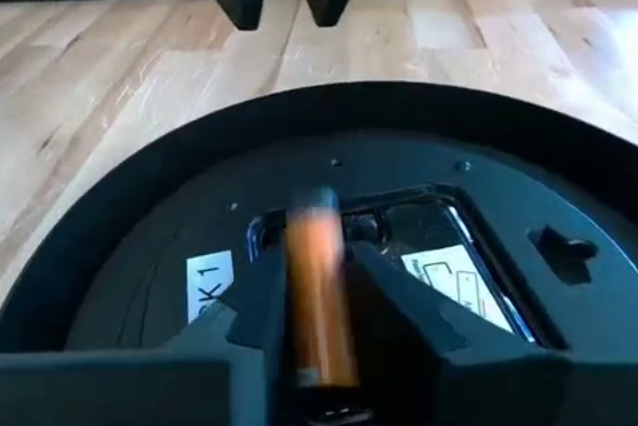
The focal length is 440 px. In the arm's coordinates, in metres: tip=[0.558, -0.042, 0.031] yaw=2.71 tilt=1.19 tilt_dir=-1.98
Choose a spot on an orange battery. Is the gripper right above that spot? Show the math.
Orange battery: at (315, 290)
Spot straight below the gripper: (327, 266)
Offset right in the image ~ -0.004 m
Offset up in the image ~ -0.012 m
Image right, in the arm's axes = (cos(yaw), sin(yaw)) = (cos(2.71), sin(2.71)) = (-0.908, 0.418)
Image up, in the arm's axes = (-sin(yaw), cos(yaw)) = (-0.418, -0.908)
Move = offset right * image right + offset up * image up = -0.004 * (-0.908, 0.418) + (-0.012) * (-0.418, -0.908) = (0.009, 0.009) m
Goal = tip + move = (0.558, -0.042) + (0.009, 0.009) = (0.567, -0.033) m
Length of the move = sqrt(0.009**2 + 0.009**2) = 0.013 m
Lined up (within 0.02 m)? 0.013 < 0.02, so yes
